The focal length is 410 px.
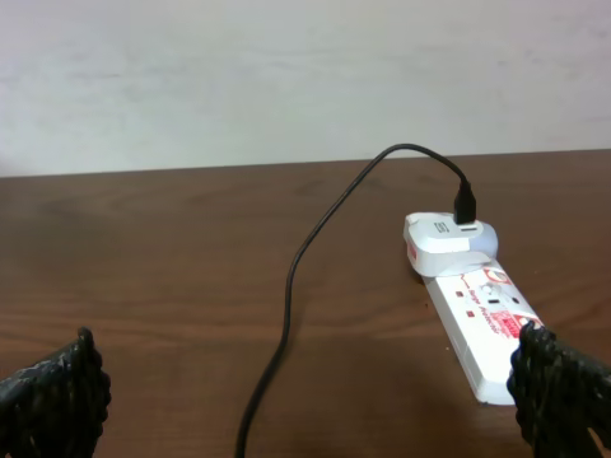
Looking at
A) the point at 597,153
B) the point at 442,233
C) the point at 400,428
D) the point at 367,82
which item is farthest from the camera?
the point at 597,153

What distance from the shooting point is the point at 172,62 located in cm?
53.5

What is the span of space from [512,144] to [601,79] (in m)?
0.137

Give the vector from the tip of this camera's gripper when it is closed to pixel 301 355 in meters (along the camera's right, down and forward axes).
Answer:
(-0.002, 0.059, 0.210)

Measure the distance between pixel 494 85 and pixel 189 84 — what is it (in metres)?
0.416

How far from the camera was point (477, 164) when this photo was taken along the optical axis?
1.918 ft

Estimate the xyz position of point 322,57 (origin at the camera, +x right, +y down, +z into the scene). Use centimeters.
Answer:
(2.3, -22.5, 54.0)

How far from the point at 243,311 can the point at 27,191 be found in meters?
0.427

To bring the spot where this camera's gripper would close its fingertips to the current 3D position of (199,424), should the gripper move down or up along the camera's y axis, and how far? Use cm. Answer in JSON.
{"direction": "down", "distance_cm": 8.9}

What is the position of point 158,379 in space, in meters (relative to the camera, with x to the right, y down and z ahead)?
(-0.104, 0.107, 0.291)

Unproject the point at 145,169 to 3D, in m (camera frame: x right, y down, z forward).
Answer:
(-0.239, -0.089, 0.613)

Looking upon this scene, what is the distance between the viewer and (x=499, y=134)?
60.0 cm

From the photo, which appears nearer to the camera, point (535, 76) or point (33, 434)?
point (33, 434)

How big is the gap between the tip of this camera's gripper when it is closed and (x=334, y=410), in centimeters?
19.0

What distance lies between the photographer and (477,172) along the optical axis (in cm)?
56.3

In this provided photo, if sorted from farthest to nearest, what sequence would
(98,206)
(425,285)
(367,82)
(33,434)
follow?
(367,82)
(98,206)
(425,285)
(33,434)

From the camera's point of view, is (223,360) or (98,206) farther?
(98,206)

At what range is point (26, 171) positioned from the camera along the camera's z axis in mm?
604

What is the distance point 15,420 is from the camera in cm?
6.9

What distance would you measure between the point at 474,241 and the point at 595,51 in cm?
41.6

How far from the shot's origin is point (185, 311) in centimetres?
35.1

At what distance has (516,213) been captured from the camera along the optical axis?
18.33 inches

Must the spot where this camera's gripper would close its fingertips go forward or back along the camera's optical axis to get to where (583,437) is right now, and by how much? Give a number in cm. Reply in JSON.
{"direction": "back", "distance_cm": 2.4}

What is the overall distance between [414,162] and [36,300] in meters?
0.489

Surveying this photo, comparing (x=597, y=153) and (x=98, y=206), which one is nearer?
(x=98, y=206)

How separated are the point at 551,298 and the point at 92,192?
21.79 inches

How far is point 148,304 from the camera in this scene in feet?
1.181
